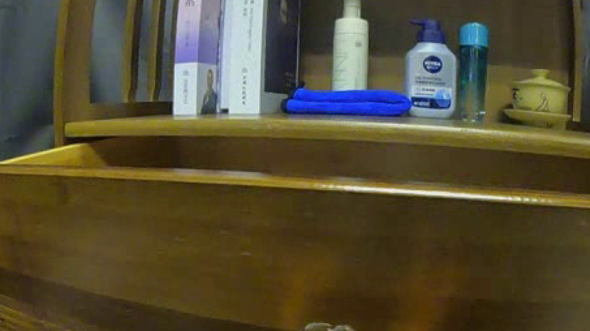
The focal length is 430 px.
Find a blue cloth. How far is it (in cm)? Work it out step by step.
Pixel: (309, 102)
Opposite edges: (285, 101), (409, 103)
Apparent size = √((409 − 285)² + (103 − 101)²) = 124 px
Real size ≈ 13.3 cm
Distance = focal length × real size / apparent size = 430 × 13.3 / 124 = 46.1 cm
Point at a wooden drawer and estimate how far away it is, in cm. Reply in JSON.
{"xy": [576, 297], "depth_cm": 13.4}
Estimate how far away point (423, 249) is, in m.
0.14
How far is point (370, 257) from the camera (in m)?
0.14
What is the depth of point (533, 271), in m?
0.13
